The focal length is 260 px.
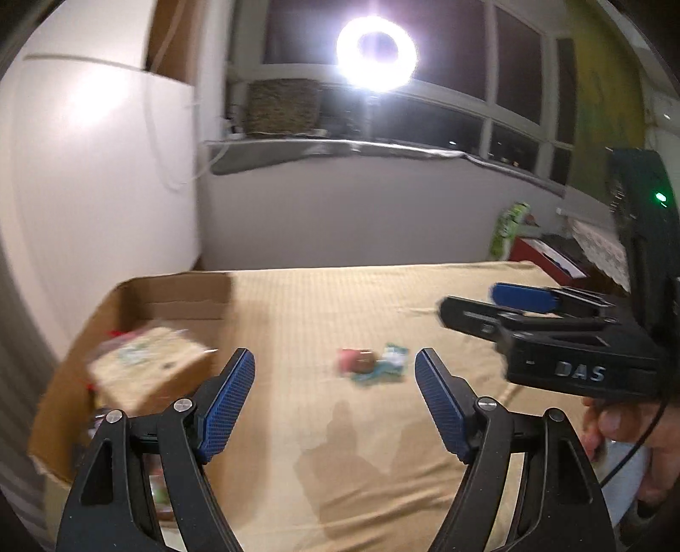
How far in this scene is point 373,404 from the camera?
0.215 meters

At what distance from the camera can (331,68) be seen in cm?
106.2

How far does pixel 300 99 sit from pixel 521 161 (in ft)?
5.528

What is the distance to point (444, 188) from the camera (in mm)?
791

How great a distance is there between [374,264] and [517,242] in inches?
22.39

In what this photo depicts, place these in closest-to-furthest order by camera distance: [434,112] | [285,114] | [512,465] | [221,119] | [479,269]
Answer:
[512,465]
[479,269]
[221,119]
[285,114]
[434,112]

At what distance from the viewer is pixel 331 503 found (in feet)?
0.446

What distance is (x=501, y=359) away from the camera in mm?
257

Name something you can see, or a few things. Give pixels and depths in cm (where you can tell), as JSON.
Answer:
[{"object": "white cabinet", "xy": [85, 170]}, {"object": "ring light", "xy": [376, 53]}, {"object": "cardboard box", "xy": [178, 293], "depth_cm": 27.4}, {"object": "green packet", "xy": [510, 227], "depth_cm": 83.8}, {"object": "red box", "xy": [548, 259], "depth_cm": 66.7}, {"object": "beige bedspread", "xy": [340, 306], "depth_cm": 33.6}]

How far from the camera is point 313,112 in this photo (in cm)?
115.1

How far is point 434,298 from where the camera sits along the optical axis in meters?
0.360

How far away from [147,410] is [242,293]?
0.224 meters

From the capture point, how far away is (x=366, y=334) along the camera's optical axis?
0.964ft

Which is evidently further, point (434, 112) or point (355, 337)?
point (434, 112)

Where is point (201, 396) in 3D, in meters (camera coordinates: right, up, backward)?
(-0.047, -0.040, -0.078)

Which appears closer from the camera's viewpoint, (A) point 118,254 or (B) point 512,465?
(B) point 512,465

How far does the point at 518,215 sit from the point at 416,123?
34.96 inches

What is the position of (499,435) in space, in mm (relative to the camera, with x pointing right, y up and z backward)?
(48, -45, -55)
